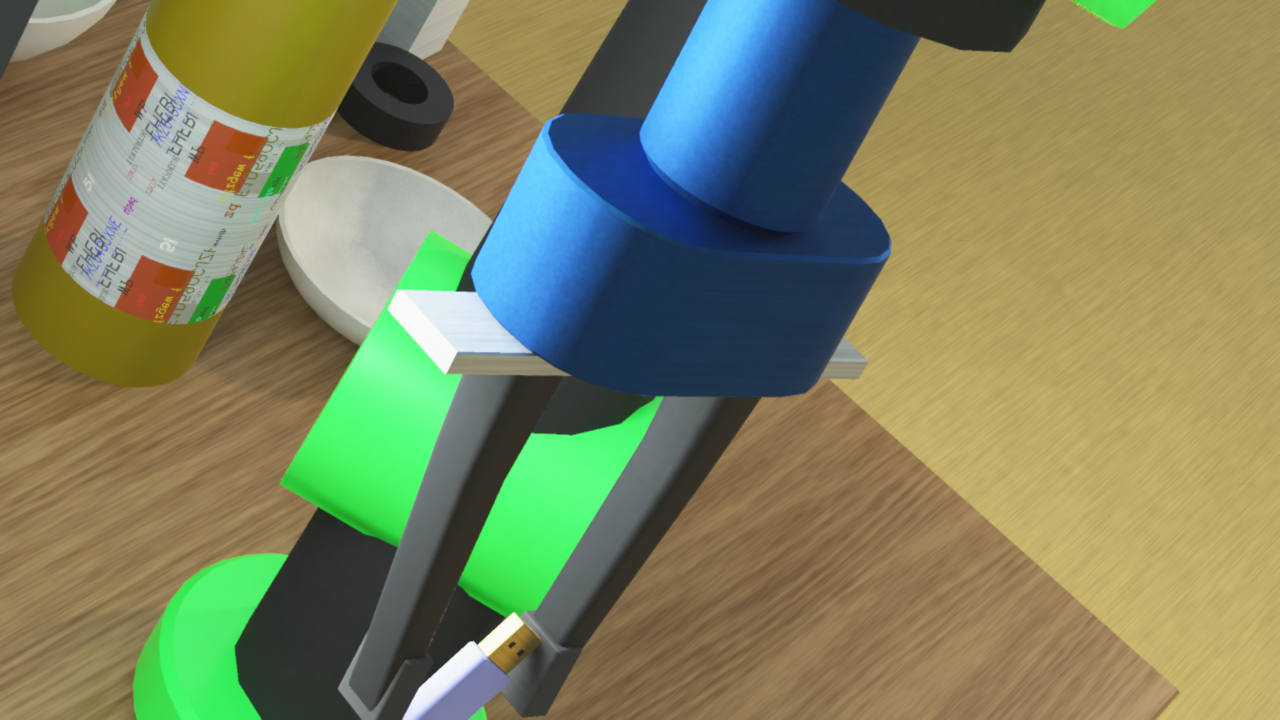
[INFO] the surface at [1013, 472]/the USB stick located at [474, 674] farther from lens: the surface at [1013, 472]
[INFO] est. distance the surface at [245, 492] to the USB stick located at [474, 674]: 0.62 m
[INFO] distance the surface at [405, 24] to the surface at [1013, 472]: 1.32 m
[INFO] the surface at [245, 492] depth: 1.36 m
